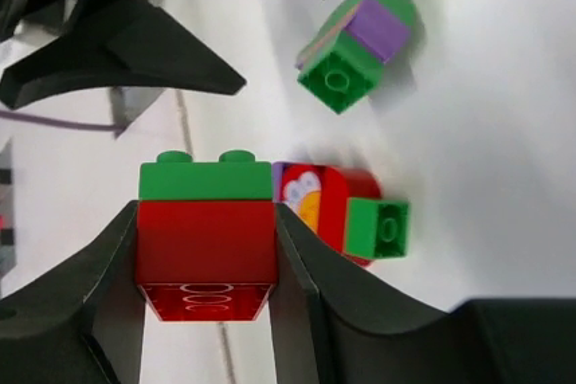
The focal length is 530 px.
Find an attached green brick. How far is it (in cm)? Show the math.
Position in the image: (343, 73)
Edge pixels: (318, 97), (366, 49)
Apparent size = sqrt((366 - 318)^2 + (97 - 49)^2) = 68 px
Real size: about 3.7 cm
Depth = focal length * real size / apparent size = 530 * 3.7 / 68 = 28.8 cm
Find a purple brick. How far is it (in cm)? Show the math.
Position in the image: (375, 26)
Edge pixels: (356, 11), (400, 49)
Apparent size = sqrt((400 - 356)^2 + (49 - 11)^2) = 58 px
Real size: about 3.2 cm
Depth = focal length * real size / apparent size = 530 * 3.2 / 58 = 29.2 cm
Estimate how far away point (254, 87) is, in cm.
42.2
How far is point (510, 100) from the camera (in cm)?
25.9
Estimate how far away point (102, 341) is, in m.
0.077
